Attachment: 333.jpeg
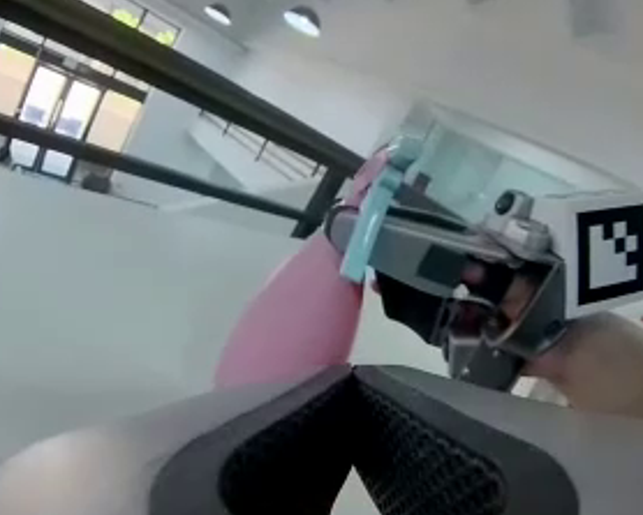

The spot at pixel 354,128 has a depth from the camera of 5.1m.
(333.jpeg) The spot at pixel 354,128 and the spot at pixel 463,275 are 5.4m apart.
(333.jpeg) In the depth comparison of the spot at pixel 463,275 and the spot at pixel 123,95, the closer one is the spot at pixel 463,275.
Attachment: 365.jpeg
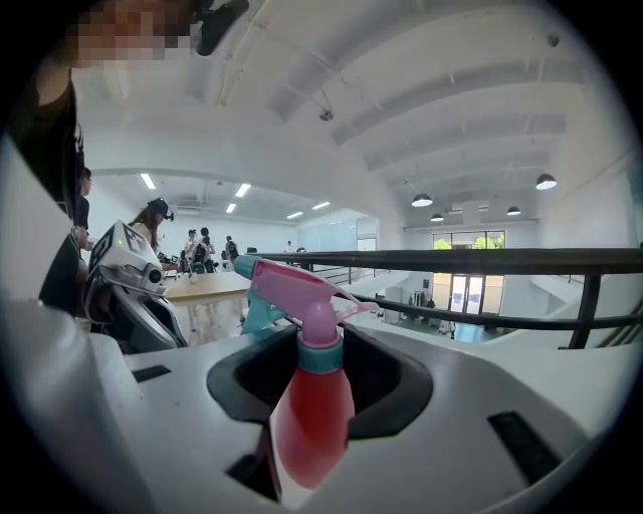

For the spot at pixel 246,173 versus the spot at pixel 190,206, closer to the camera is the spot at pixel 246,173.
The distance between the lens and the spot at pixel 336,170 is 3.7m.
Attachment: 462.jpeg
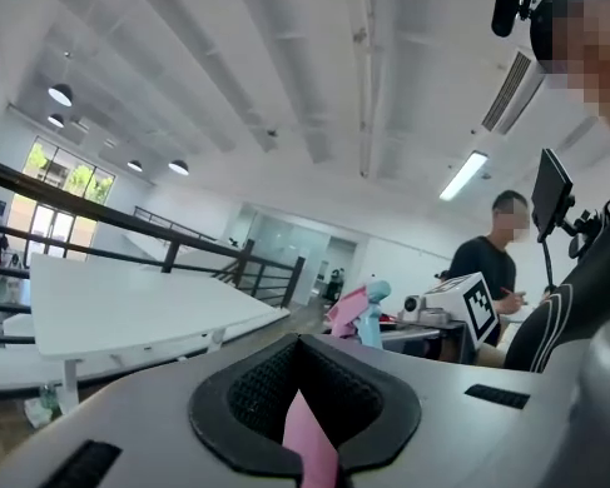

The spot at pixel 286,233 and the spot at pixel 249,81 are 4.6m apart.
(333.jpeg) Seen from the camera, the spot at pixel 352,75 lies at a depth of 5.2m.
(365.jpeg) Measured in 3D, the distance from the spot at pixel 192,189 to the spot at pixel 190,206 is 1.2m.
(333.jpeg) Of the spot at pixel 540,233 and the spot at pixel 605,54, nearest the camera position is the spot at pixel 540,233.
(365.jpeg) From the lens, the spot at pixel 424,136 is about 2.8m away.
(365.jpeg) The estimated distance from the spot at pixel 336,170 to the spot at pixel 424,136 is 2.5m.
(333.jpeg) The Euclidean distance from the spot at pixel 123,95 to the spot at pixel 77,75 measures 1.1m.
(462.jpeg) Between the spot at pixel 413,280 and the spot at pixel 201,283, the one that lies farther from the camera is the spot at pixel 413,280.
